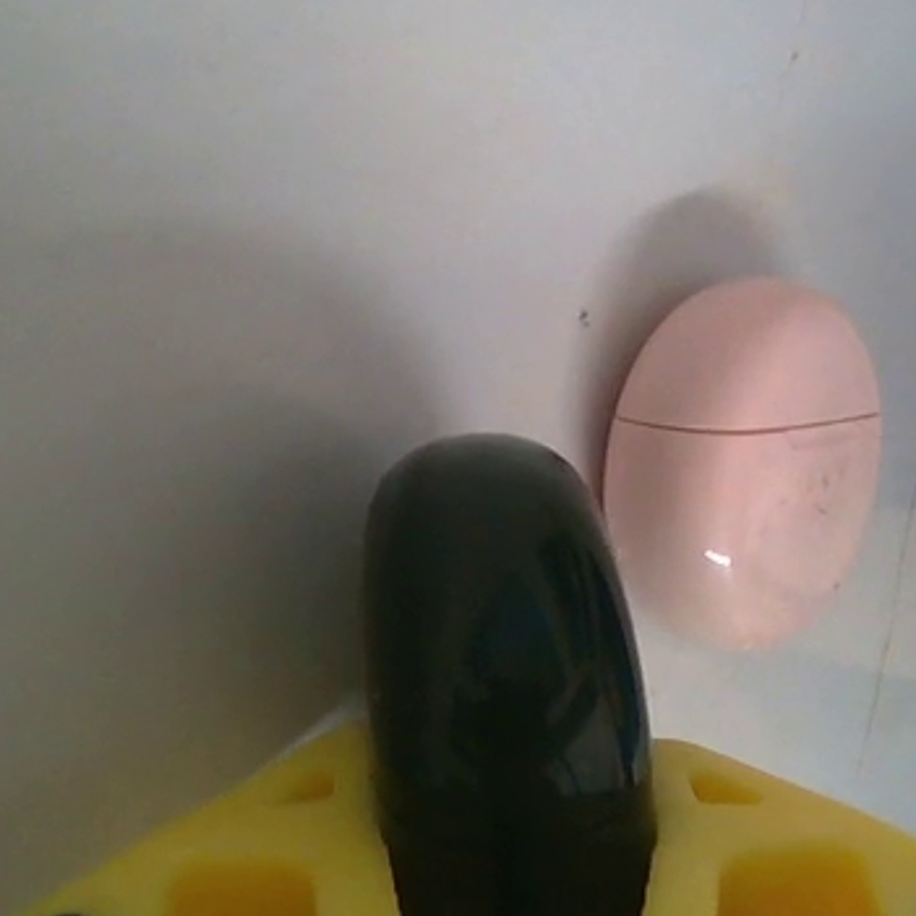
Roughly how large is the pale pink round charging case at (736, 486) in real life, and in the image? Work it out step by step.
Real span ~ 4.7 cm
Endpoints: (699, 637), (788, 283)
Span in pixels = sqrt((788 - 699)**2 + (637 - 283)**2) = 365 px
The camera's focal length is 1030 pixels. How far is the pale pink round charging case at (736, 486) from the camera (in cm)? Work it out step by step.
Depth = focal length * real span / span in pixels = 1030 * 4.7 / 365 = 13.3 cm
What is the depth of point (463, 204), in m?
0.11
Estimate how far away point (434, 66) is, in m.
0.10
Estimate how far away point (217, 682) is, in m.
0.09
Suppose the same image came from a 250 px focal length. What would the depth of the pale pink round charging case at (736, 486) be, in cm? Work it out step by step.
Depth = focal length * real span / span in pixels = 250 * 4.7 / 365 = 3.2 cm
